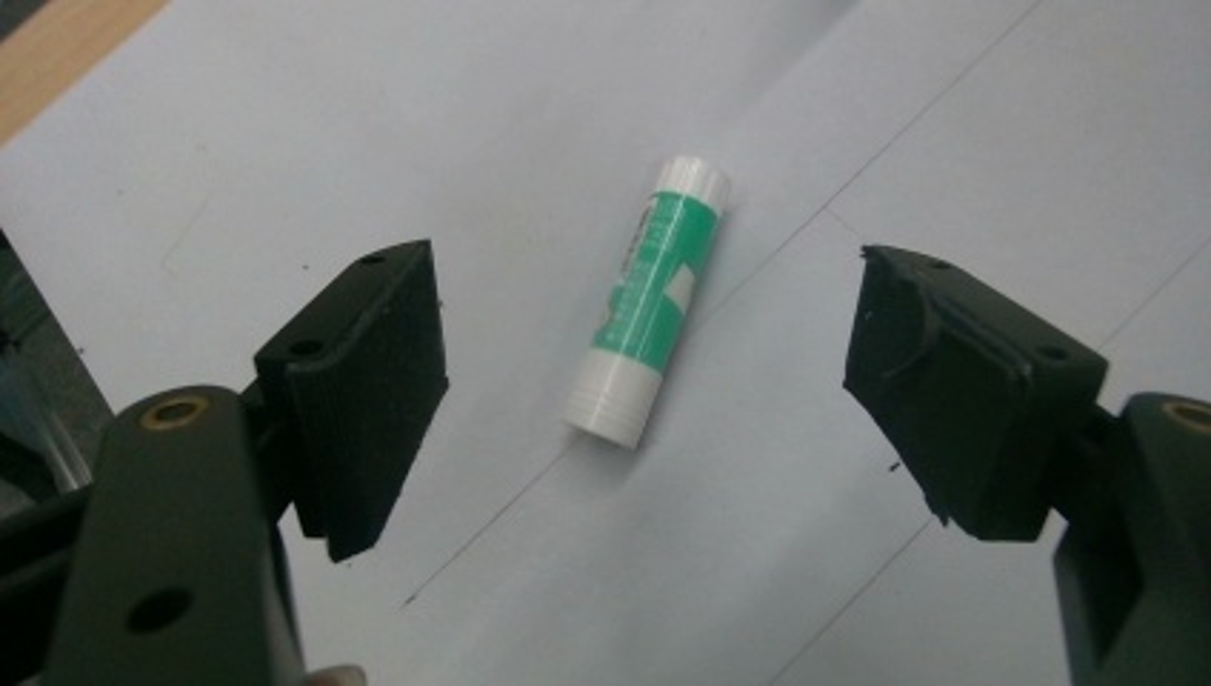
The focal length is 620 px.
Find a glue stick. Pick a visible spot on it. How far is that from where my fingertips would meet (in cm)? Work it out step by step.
Where the fingertips would meet: pixel (633, 316), depth ≈ 10.8 cm
Glue stick: pixel (646, 301), depth ≈ 19.4 cm
Ahead = object depth − fingertip depth = 19.4 − 10.8 = 8.6 cm
Right of the fingertips ≈ 0.8 cm
Down from the fingertips ≈ -0.8 cm
Distance = √(ahead² + right² + down²) = √(8.6² + 0.8² + (-0.8)²) = 8.7 cm
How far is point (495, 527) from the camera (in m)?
0.206
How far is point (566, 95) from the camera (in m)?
0.243
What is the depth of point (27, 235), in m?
0.273
